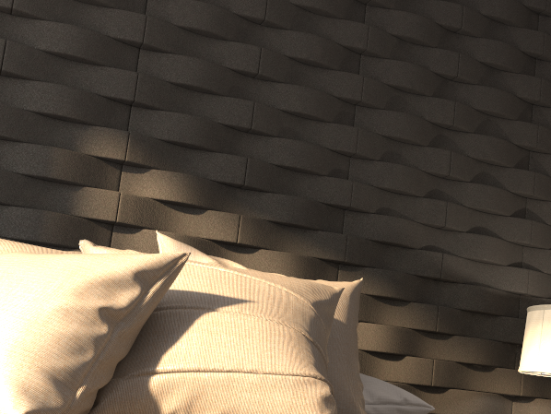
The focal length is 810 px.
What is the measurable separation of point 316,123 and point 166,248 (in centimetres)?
96

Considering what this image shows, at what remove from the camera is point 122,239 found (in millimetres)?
2637

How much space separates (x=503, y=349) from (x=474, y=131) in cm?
86

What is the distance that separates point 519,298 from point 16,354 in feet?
7.40

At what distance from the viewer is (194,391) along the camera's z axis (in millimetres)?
1544

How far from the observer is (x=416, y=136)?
3.04 metres

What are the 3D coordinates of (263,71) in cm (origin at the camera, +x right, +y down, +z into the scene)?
(-4, -47, 286)

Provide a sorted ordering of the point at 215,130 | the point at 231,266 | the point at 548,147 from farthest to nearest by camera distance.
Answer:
the point at 548,147 → the point at 215,130 → the point at 231,266

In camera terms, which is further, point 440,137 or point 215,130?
point 440,137

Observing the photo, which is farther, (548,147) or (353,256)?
(548,147)

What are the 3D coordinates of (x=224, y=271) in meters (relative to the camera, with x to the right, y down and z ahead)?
(-0.11, 0.14, 1.80)

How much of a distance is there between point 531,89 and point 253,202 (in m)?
1.30

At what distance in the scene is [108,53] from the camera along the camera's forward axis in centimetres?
270

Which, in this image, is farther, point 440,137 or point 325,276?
point 440,137

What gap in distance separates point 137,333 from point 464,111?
1955 millimetres

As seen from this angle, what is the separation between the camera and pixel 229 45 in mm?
2853

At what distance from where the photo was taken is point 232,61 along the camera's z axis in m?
2.84

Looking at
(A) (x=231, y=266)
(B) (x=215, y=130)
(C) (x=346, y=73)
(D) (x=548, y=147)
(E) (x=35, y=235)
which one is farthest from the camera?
(D) (x=548, y=147)

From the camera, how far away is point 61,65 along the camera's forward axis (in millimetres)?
2654

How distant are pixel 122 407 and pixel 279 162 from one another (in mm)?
1459

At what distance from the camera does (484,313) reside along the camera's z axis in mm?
3070

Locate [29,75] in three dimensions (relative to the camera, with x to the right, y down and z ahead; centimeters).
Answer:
(-75, -40, 259)

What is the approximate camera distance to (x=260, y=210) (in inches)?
110
